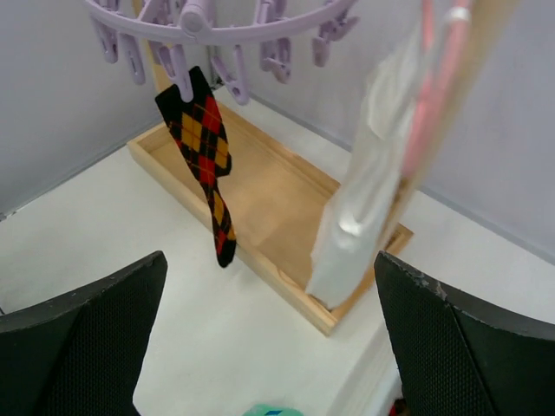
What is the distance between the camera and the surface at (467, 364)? 0.079 m
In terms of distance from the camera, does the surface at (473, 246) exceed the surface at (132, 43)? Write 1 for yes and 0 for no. 1
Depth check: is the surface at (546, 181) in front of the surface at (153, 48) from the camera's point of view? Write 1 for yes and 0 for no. 0
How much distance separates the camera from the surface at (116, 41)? 0.385 m
